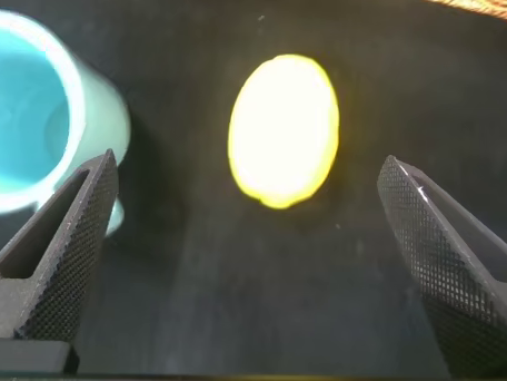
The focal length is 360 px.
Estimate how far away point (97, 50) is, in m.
0.24
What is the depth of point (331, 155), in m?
0.19
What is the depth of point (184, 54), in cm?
23.5
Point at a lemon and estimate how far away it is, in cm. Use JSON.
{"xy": [285, 129], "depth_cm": 19.0}
